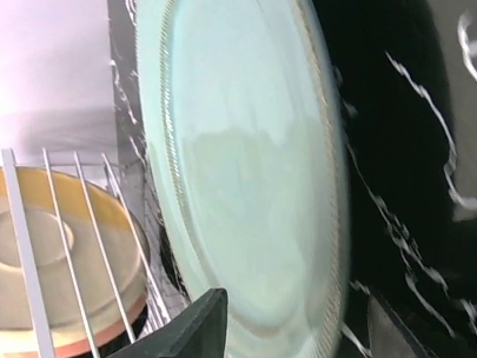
**How much left-right adjustment before the fingers are lined up with the mint-green plate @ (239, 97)? A rough figure will do.**
left: 24 millimeters

**left or right of the gripper, the rack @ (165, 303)?**
left

**how far in front of the tool tip is the rack, along the approach
A rough figure will do.**
roughly 150 millimeters

**The mint-green plate: how far in front of the fingers, along the direction the hand points? A rough figure will do.**
roughly 87 millimeters

